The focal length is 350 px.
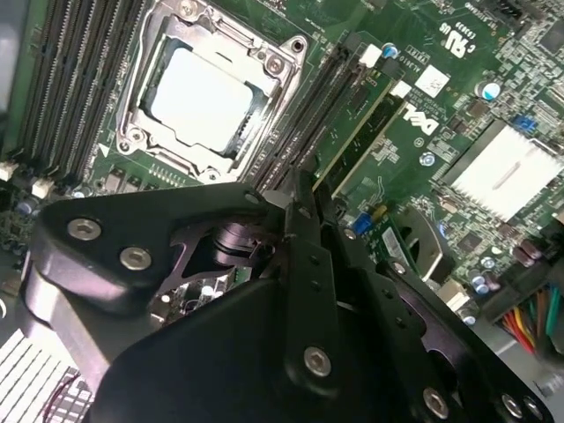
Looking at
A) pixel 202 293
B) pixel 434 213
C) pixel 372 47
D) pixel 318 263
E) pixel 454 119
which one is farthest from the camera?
pixel 202 293

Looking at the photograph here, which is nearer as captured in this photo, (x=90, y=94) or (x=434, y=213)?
(x=90, y=94)

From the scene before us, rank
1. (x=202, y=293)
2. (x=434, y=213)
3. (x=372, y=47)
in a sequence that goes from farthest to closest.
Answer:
(x=202, y=293)
(x=434, y=213)
(x=372, y=47)

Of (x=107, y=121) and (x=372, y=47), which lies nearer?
(x=372, y=47)

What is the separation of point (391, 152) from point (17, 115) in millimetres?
207

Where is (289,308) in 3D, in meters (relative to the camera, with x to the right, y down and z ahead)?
(0.002, 0.022, 0.075)

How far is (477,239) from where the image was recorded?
21.8 cm

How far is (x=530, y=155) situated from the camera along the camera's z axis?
0.182 m

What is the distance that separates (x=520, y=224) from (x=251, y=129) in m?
0.173

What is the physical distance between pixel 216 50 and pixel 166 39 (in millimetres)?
24

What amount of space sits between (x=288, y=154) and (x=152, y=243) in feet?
0.413

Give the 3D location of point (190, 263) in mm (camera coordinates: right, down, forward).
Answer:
(-27, 16, 104)

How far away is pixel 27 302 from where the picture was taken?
0.078 m

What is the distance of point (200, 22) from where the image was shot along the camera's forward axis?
16.1 cm

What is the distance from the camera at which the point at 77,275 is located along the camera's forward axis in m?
0.068

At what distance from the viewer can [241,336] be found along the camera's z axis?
2.82 inches

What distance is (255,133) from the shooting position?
18.7 centimetres

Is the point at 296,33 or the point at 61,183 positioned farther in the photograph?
the point at 61,183

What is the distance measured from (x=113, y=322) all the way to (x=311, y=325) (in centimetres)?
4.0

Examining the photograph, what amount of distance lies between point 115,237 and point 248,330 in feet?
0.116

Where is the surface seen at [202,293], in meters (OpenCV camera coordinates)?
(-0.055, 0.059, 0.244)

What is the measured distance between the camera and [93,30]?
0.166 meters

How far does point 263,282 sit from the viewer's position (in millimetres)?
90
